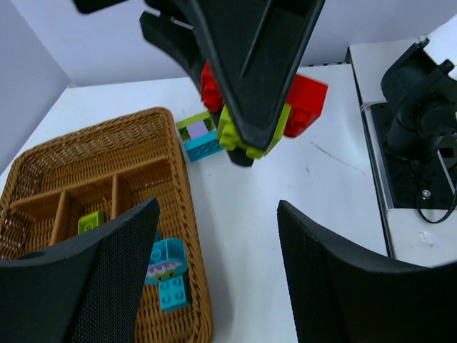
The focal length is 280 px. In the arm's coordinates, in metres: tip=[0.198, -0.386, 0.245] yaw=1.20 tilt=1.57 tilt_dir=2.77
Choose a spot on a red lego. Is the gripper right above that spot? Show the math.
Red lego: pixel (308, 92)
Spot straight below the gripper: (264, 311)
Gap right in the image ≈ 0.055 m
Gap up in the image ≈ 0.043 m
Image right, in the arm's axes = (cos(yaw), sin(yaw)) = (cos(1.20), sin(1.20)) = (0.362, 0.932)
Image up, in the arm's axes = (-sin(yaw), cos(yaw)) = (-0.932, 0.362)
Move = gap right × image right + gap up × image up = 0.055 × (0.362, 0.932) + 0.043 × (-0.932, 0.362) = (-0.020, 0.067) m
Goal = tip + move = (0.198, -0.386) + (-0.020, 0.067) = (0.178, -0.319) m
Length of the move = √((-0.020)² + 0.067²) = 0.070 m
Lined up (within 0.02 m)? 0.070 ≥ 0.02, so no
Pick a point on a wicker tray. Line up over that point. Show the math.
Wicker tray: pixel (116, 163)
Spot straight below the gripper: (264, 311)
Gap right in the image ≈ -0.247 m
Gap up in the image ≈ 0.249 m
Image right, in the arm's axes = (cos(yaw), sin(yaw)) = (cos(1.20), sin(1.20)) = (0.362, 0.932)
Image up, in the arm's axes = (-sin(yaw), cos(yaw)) = (-0.932, 0.362)
Move = gap right × image right + gap up × image up = -0.247 × (0.362, 0.932) + 0.249 × (-0.932, 0.362) = (-0.321, -0.140) m
Goal = tip + move = (0.198, -0.386) + (-0.321, -0.140) = (-0.123, -0.526) m
Length of the move = √((-0.321)² + (-0.140)²) = 0.350 m
Lined up already (within 0.02 m)? 0.350 ≥ 0.02, so no
